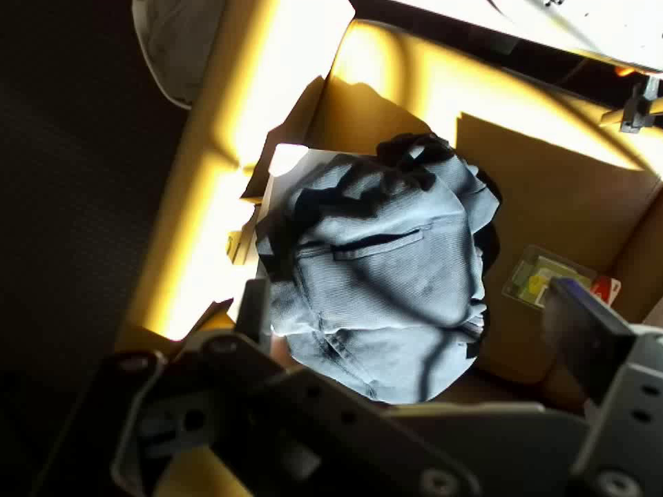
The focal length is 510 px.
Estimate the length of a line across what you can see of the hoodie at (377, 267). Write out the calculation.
Physical size: about 33.0 cm
Opposite edges: (259, 262), (485, 272)
Apparent size = sqrt((485 - 259)^2 + (272 - 262)^2) = 226 px
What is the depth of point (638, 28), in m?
0.511
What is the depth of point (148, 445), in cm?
9.6
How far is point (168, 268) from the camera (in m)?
0.767
